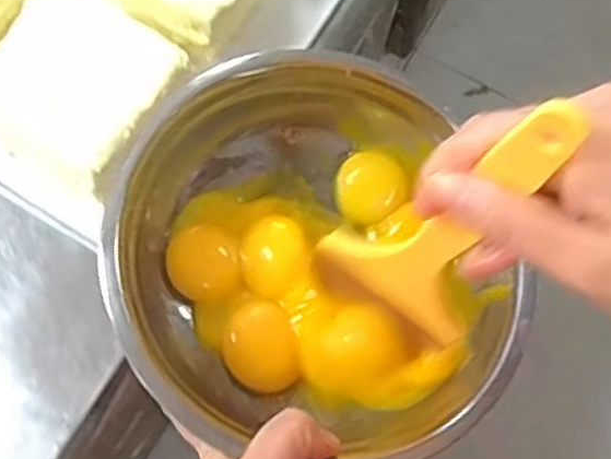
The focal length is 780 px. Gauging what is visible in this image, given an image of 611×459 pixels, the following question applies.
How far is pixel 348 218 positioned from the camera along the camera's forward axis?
0.421 meters

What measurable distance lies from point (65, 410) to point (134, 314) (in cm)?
26.0

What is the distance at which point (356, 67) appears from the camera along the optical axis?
0.397m

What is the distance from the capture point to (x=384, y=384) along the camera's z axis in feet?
1.249

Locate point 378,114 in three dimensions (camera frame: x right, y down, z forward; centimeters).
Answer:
(3.9, -6.3, 41.8)

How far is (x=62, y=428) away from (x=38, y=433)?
0.64 inches

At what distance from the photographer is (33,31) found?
1.821 feet

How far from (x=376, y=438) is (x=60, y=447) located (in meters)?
0.275

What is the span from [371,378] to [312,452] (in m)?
0.070

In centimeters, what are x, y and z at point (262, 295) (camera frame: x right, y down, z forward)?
(-2.2, 3.2, 39.4)

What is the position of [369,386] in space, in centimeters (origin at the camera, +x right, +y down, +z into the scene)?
(3.0, 7.3, 38.2)

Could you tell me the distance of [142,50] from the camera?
53.7cm

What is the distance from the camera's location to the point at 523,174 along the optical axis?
24.6cm

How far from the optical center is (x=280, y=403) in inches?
15.05

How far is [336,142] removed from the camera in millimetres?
425

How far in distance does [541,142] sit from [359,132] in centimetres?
20.0

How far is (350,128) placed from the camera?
1.384 feet

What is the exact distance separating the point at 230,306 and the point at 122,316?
2.73 inches
